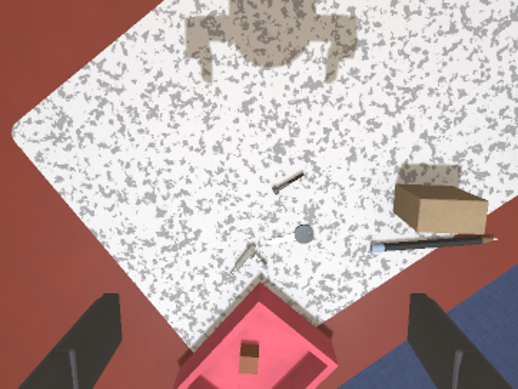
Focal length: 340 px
1. Would the tool's pointing direction hit within 5 centimetres of the plug?
A: No
B: Yes
A
2. Would the tool's pointing direction hit within 5 centimetres of the bolt seen at [286, 183]?
A: No
B: Yes
B
3. Would moving the gripper 10 centimetres in its pointing direction leave it still before the pencil?
A: Yes
B: No
A
